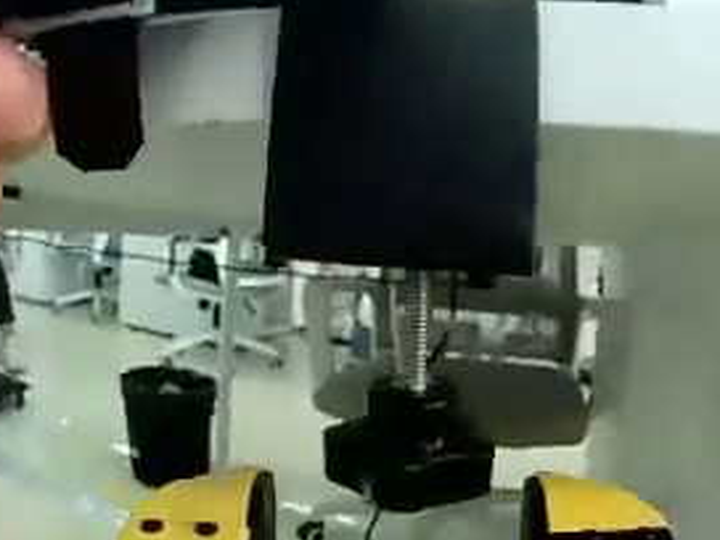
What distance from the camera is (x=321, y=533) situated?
3.827 ft

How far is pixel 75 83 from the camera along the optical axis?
0.300 feet

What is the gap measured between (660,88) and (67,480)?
1.534 meters

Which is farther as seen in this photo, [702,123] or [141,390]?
[141,390]

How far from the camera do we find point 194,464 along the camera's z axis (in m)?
1.344

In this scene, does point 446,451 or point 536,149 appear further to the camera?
point 446,451

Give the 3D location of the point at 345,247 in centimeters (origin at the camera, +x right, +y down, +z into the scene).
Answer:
(-0.3, -0.4, 9.9)

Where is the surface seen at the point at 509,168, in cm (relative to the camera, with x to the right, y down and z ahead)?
(2.5, -1.7, 9.0)

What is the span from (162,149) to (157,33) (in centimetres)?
3.4

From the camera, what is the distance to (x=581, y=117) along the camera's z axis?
88 mm

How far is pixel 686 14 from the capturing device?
0.081 metres

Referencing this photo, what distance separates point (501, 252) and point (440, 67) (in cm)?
3.4

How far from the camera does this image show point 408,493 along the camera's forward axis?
11.1cm

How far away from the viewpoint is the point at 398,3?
9.3cm

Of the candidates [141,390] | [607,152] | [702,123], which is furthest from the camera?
[141,390]

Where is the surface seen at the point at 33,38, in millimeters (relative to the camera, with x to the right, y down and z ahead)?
(-64, -42, 87)

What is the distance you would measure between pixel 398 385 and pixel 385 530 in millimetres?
1168

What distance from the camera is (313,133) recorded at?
99 mm

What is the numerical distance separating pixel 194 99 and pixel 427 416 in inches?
3.29

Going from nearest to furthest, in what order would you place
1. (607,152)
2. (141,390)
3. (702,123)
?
(702,123) → (607,152) → (141,390)

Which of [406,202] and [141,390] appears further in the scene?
[141,390]

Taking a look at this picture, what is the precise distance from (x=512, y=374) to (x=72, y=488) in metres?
1.098

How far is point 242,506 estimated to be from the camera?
0.301 feet
